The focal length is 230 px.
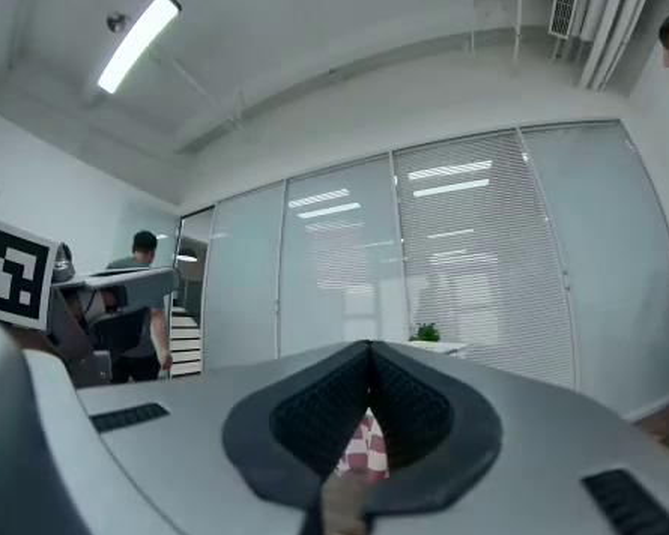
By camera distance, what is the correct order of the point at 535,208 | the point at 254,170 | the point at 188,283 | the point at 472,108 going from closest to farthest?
the point at 535,208 → the point at 472,108 → the point at 254,170 → the point at 188,283

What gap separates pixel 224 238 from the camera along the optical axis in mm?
2509

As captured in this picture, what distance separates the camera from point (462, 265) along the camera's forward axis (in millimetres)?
1378

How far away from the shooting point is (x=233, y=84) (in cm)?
213.4

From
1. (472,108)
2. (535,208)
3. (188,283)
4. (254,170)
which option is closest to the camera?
(535,208)

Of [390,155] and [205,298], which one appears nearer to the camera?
[390,155]

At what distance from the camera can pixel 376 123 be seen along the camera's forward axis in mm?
1836

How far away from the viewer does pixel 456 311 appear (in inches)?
53.68

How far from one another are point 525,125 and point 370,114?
142.1 centimetres

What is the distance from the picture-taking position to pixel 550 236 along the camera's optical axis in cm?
109.4

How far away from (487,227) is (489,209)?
138 millimetres

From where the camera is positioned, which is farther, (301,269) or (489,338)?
(301,269)

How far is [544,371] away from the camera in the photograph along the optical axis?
1.03 metres

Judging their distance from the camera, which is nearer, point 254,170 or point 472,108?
point 472,108

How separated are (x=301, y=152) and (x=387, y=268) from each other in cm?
153.0

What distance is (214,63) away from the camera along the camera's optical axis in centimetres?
182.7

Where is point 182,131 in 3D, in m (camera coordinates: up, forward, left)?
(1.862, 2.737, 2.296)

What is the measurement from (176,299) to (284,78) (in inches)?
121.25

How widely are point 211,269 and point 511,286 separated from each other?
286.9 centimetres

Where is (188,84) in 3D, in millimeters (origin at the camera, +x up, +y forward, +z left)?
(2093, 2066, 1884)

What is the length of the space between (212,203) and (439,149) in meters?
2.69

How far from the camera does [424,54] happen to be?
5.455 feet

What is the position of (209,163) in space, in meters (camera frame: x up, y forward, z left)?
(1.491, 3.072, 1.925)
